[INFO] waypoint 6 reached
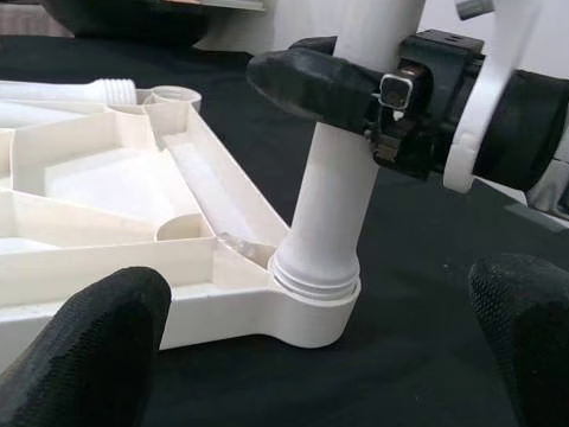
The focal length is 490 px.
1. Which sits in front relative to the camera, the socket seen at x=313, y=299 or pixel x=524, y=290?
Closer: pixel x=524, y=290
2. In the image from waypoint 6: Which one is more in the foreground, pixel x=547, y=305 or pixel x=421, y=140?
Closer: pixel x=547, y=305
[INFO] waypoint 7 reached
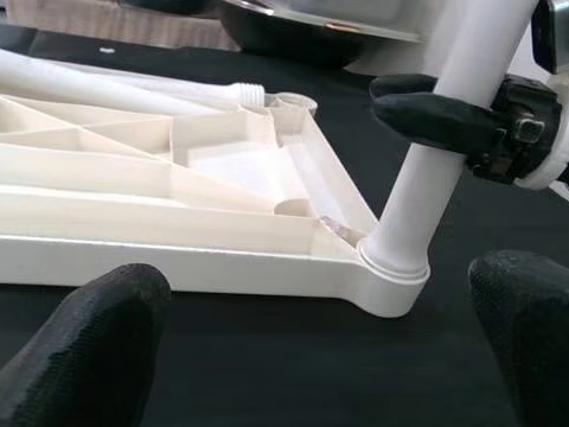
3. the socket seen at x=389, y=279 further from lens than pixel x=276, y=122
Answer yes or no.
no
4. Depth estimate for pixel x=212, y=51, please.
81.5cm.
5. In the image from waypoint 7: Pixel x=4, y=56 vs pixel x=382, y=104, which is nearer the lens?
Pixel x=382, y=104 is the nearer one.
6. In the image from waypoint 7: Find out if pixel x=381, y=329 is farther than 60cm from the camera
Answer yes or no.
no
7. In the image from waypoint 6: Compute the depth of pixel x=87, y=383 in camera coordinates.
Close to 6.7cm.
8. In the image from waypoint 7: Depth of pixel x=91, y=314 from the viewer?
It's 7.3cm away.
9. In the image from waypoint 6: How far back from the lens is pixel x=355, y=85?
Close to 19.8cm.
